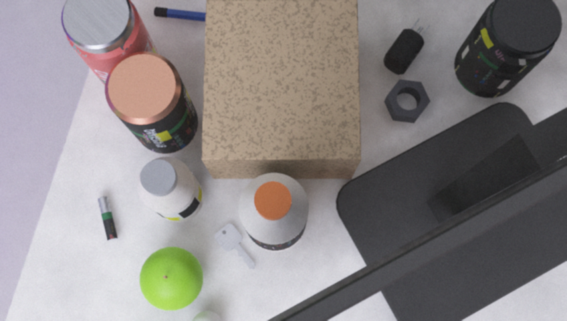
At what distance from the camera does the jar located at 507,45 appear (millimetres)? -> 574
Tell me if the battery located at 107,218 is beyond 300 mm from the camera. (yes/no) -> yes
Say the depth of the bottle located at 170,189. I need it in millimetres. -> 561
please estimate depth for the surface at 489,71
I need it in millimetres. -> 623
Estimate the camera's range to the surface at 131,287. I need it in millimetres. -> 653
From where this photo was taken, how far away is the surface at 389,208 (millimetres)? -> 658
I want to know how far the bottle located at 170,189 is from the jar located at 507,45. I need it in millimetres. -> 316
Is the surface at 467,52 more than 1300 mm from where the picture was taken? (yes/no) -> no
